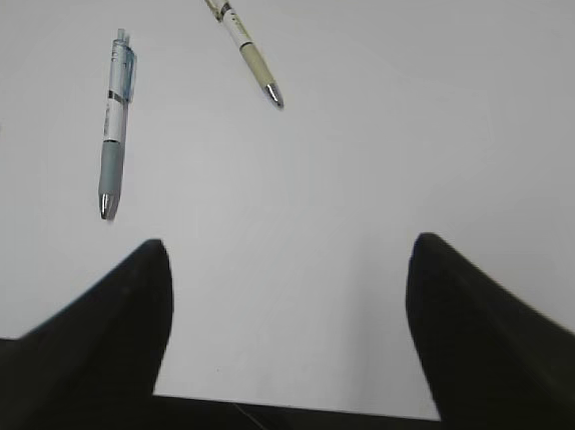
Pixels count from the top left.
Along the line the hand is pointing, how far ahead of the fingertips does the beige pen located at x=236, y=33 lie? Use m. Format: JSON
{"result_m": 0.280}
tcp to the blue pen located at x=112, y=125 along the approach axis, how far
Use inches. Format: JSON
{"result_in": 9.1}
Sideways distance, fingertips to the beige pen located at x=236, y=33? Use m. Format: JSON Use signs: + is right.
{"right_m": -0.036}
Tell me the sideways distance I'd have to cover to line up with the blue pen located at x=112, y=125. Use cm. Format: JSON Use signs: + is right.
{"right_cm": -12.0}
